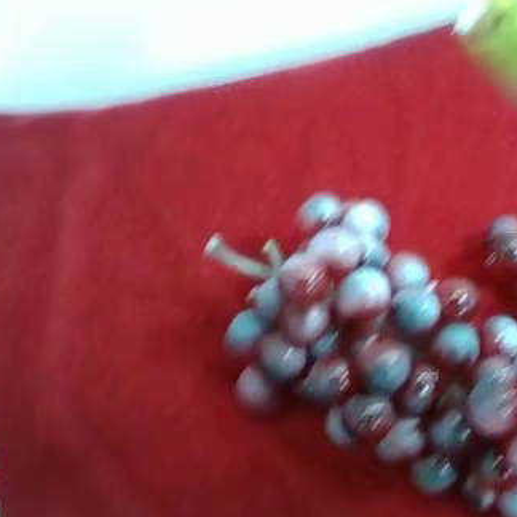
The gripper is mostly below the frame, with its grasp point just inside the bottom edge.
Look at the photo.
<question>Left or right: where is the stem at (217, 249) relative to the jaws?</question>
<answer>left</answer>
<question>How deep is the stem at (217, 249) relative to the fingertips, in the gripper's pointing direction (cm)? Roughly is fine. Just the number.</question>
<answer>24</answer>
